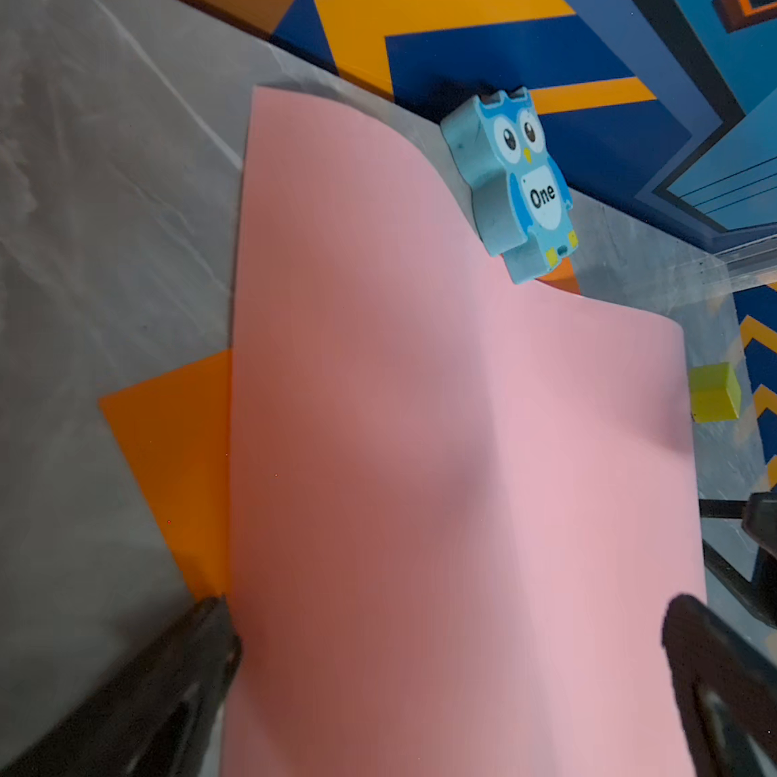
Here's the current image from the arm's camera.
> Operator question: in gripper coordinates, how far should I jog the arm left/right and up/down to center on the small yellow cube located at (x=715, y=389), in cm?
You'd move 19.2cm to the right and 7.6cm down.
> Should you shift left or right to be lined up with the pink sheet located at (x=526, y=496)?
Hmm, right.
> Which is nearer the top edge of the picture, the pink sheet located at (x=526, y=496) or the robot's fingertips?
The pink sheet located at (x=526, y=496) is nearer the top of the picture than the robot's fingertips.
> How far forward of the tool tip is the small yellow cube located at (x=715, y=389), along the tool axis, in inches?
Approximately 8.8in.
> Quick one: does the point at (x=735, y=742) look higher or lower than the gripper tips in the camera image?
In the camera image, the point at (x=735, y=742) appears lower than the gripper tips.
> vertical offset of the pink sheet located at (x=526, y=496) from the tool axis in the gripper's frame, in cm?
Move the gripper 3.4cm down.
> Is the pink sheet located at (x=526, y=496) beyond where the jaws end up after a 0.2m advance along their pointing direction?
No
